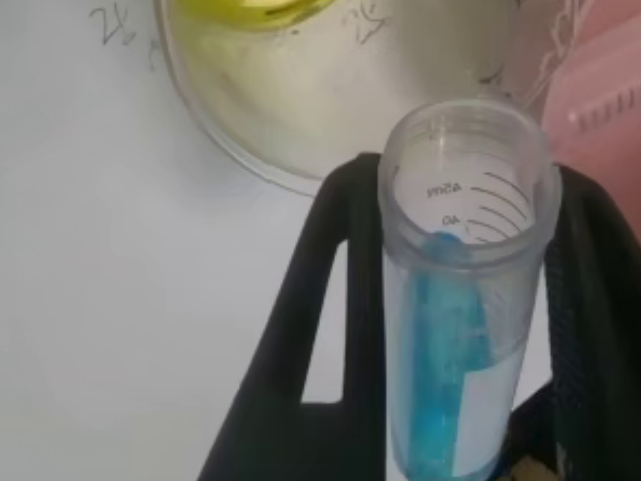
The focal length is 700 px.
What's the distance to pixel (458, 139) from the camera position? Looks like 12.0 centimeters.
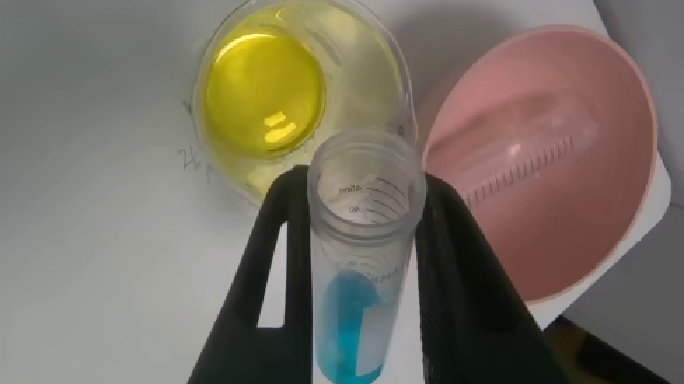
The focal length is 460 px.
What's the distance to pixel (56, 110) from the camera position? Looks like 22.6 centimeters.
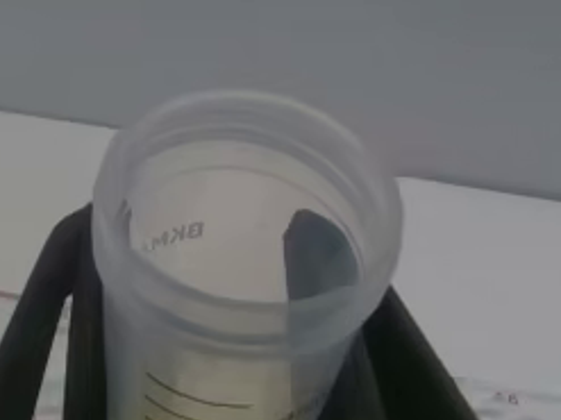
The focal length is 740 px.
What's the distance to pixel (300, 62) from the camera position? Looks like 33.6 centimeters.
